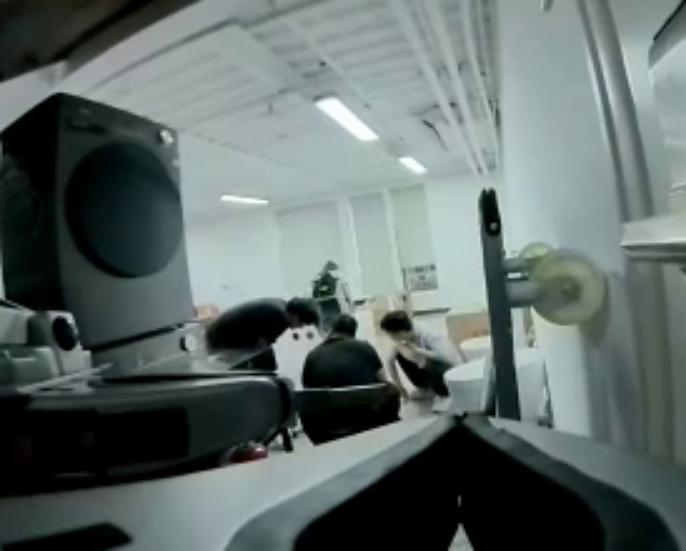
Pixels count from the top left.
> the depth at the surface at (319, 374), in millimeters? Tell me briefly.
Looking through the camera, the surface at (319, 374) is about 2229 millimeters away.
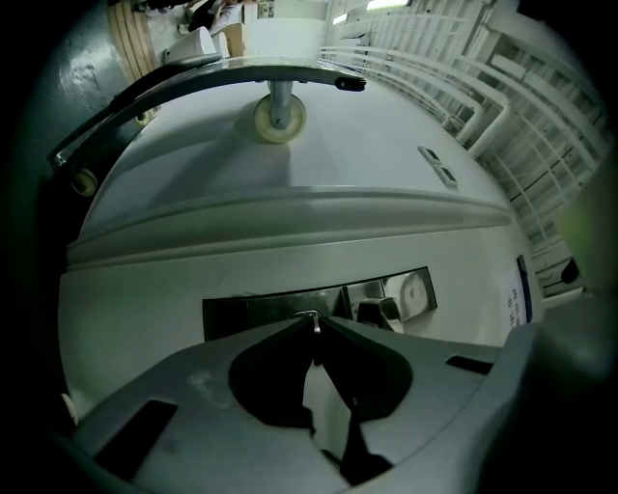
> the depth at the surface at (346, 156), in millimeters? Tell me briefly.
Looking through the camera, the surface at (346, 156) is about 327 millimeters away.
